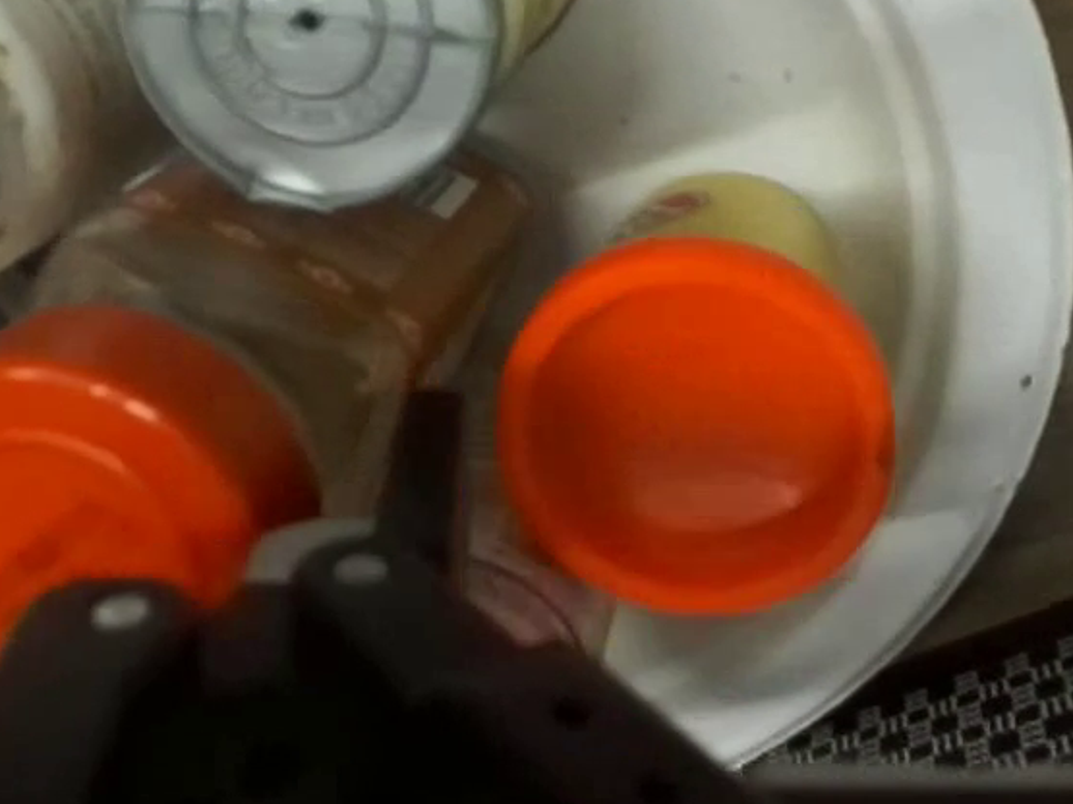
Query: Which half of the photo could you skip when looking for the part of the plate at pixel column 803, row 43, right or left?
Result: Left
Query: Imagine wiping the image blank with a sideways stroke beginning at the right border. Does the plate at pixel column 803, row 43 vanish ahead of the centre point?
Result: Yes
